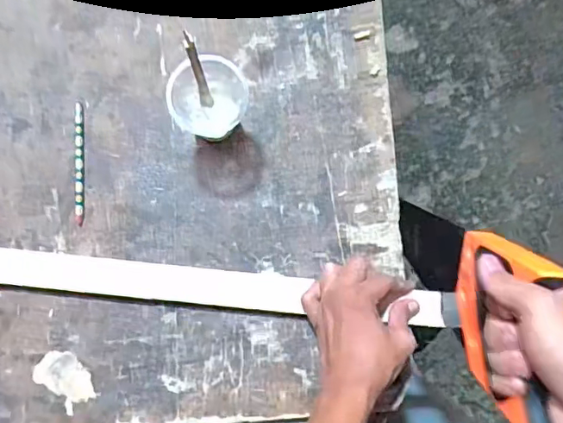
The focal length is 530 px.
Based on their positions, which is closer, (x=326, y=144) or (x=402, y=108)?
(x=326, y=144)

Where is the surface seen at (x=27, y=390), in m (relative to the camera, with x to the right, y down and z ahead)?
(-0.257, 0.181, 0.520)

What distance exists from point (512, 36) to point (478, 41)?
8.6 cm

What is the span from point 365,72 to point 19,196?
1.268 feet

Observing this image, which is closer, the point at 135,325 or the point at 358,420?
the point at 358,420

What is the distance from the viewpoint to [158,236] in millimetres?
542

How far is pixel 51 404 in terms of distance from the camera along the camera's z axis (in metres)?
0.523

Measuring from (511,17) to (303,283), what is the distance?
3.682 ft

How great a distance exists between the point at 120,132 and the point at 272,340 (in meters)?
0.268

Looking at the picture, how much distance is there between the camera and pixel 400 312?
20.39 inches

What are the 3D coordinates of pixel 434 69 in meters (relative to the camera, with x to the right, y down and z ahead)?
(0.381, -0.355, 1.332)

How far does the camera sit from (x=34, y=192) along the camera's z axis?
1.752 feet

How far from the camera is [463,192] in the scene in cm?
133.2

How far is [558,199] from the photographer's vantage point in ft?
4.399

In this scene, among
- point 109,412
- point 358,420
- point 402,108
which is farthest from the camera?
point 402,108

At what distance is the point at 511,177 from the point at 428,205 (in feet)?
0.710

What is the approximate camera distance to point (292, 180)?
1.818 ft

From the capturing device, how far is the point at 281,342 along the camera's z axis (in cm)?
54.3

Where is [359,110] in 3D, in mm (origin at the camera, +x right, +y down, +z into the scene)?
(83, -108, 565)

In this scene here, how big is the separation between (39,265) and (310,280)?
27.7cm

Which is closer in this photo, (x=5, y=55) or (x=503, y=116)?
(x=5, y=55)

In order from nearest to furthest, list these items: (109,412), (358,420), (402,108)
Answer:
(358,420), (109,412), (402,108)

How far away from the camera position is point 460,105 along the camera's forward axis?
133.5cm
